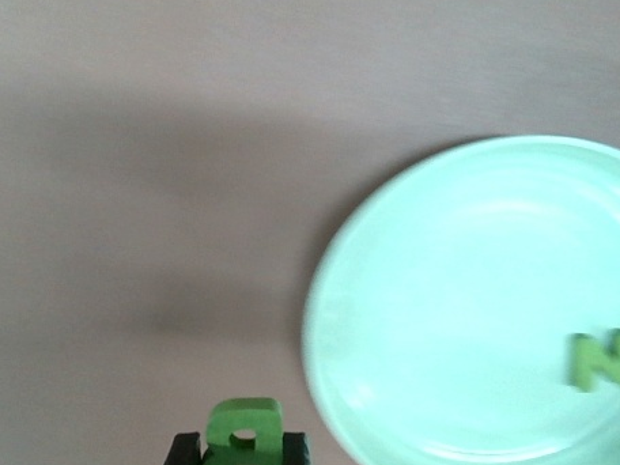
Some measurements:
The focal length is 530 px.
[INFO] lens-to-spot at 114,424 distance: 30.2 cm
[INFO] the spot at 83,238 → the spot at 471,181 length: 20.3 cm
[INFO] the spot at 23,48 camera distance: 25.8 cm
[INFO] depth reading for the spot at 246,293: 28.3 cm
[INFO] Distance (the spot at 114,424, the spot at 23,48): 21.4 cm
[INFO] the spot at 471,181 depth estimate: 26.1 cm
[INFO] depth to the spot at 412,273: 27.4 cm
